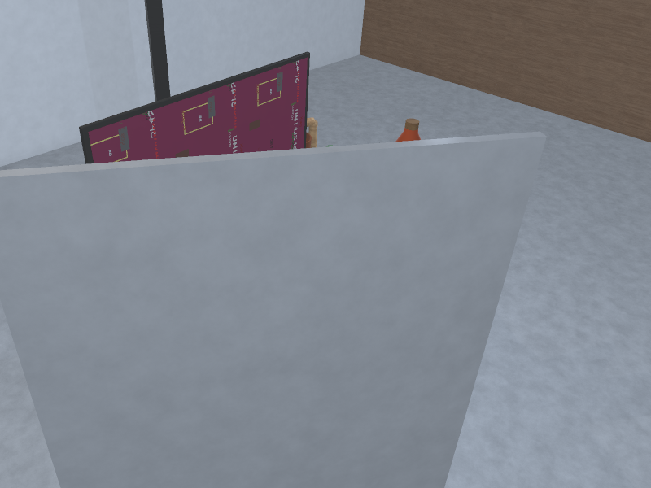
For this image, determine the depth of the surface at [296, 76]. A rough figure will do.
1.2 m
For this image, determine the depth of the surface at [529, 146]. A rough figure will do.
1.0 m
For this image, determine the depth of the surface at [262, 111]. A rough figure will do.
1.2 m
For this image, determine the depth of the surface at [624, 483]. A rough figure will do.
1.9 m
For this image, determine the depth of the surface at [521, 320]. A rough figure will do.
2.5 m
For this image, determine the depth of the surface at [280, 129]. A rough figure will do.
1.3 m
